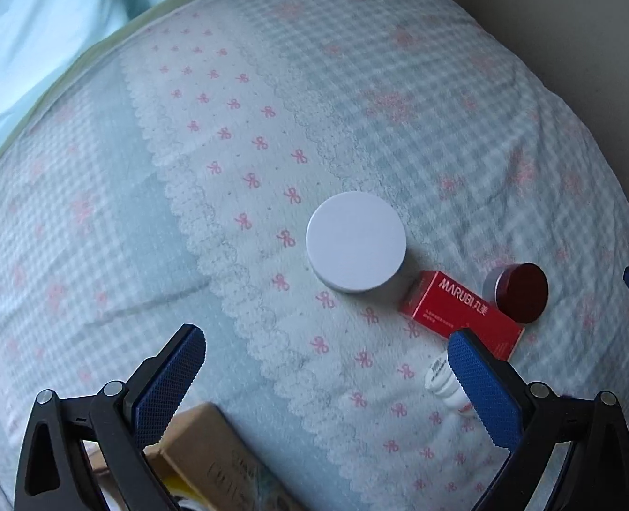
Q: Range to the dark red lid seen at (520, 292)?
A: 194 mm.
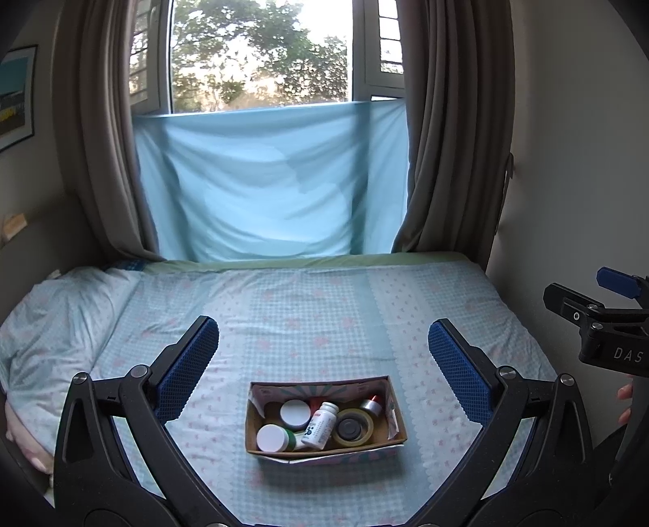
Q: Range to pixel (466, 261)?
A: 995 mm.
